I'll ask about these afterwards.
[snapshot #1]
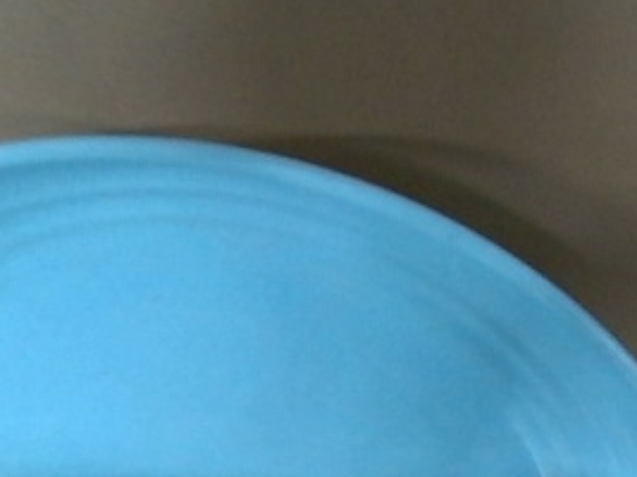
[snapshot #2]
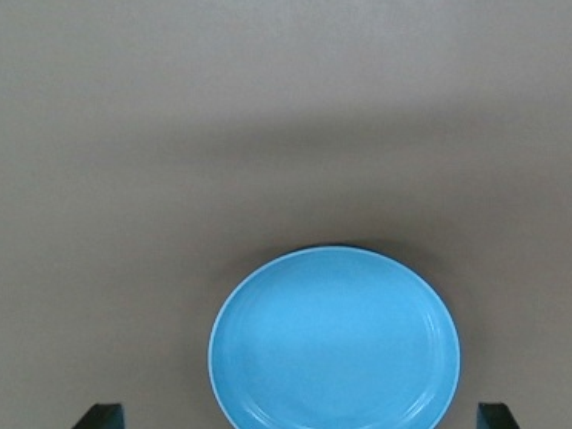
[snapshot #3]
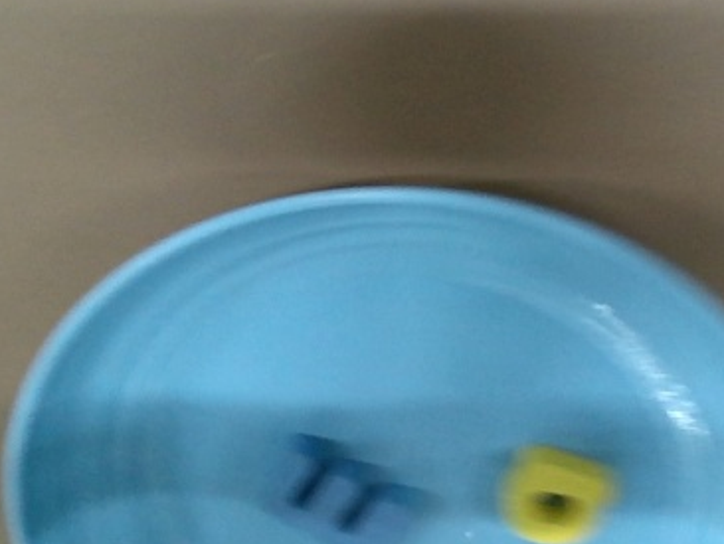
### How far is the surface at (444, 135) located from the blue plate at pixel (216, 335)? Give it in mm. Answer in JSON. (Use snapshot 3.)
{"estimate_mm": 73}

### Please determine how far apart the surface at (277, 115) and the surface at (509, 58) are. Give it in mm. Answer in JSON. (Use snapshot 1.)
{"estimate_mm": 38}

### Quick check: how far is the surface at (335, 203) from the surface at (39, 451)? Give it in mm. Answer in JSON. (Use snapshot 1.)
{"estimate_mm": 80}

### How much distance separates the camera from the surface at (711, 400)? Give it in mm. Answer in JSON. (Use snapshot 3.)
{"estimate_mm": 172}

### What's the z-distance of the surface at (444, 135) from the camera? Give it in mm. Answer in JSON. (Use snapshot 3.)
{"estimate_mm": 170}

